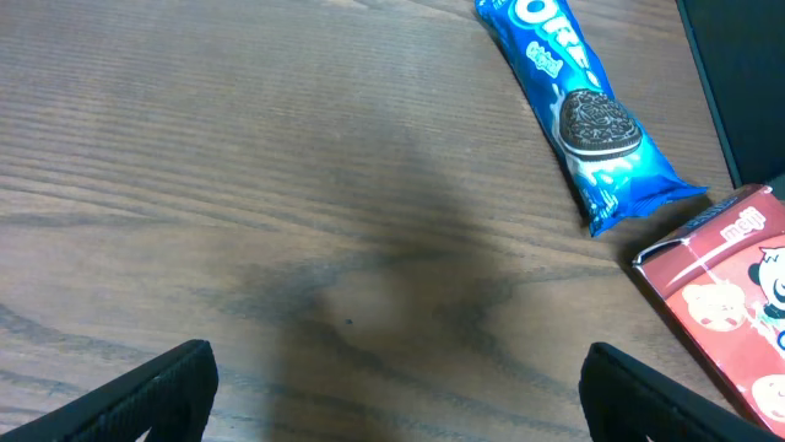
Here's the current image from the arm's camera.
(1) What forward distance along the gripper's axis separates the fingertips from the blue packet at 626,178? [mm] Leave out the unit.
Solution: 116
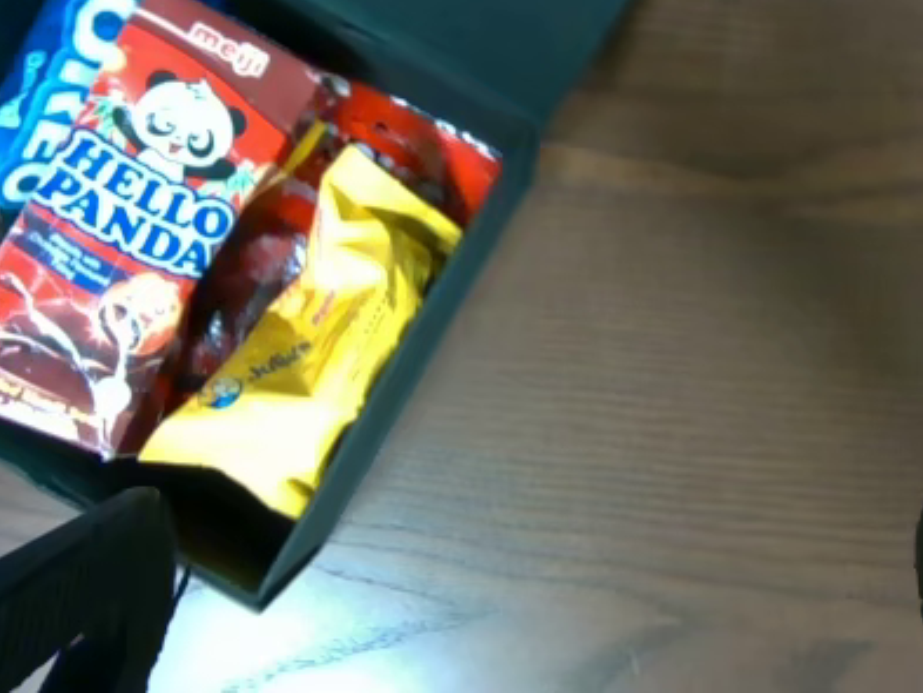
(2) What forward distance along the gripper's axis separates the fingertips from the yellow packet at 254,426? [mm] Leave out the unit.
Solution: 127
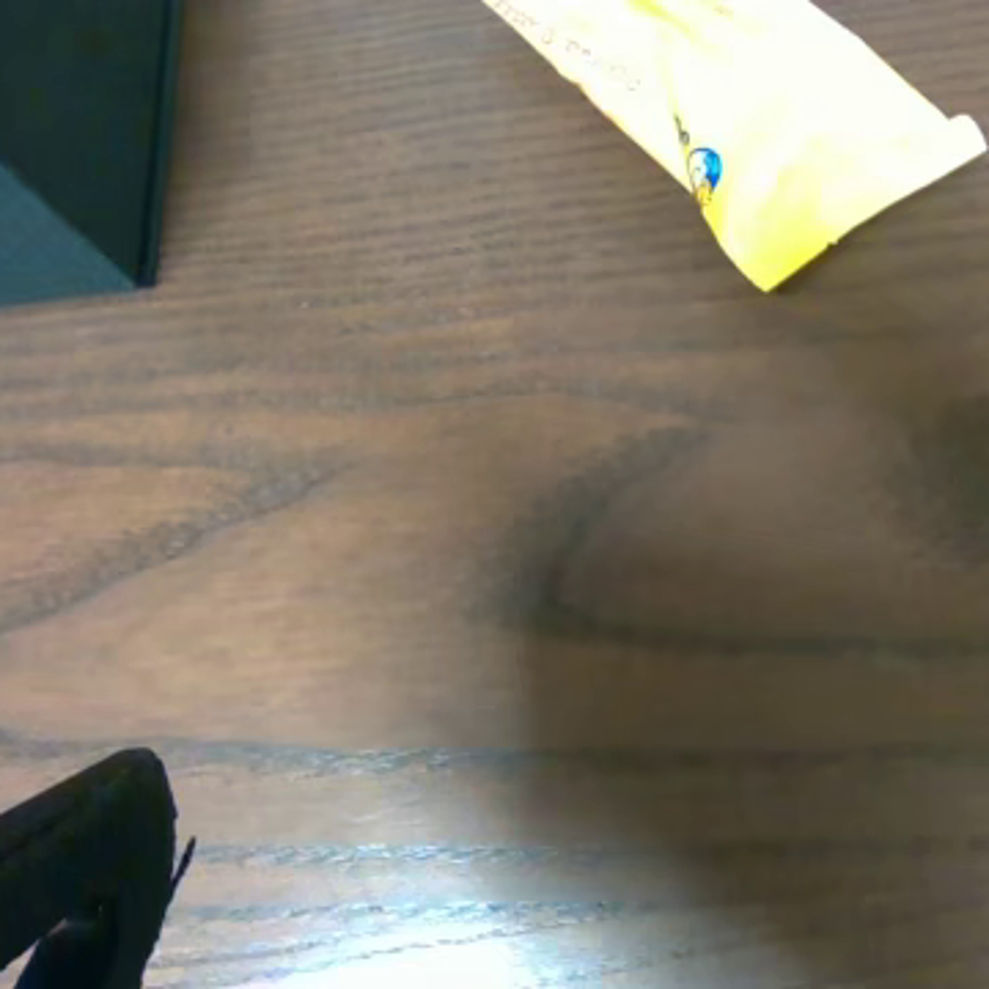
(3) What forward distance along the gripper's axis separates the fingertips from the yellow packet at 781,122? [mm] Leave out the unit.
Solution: 130
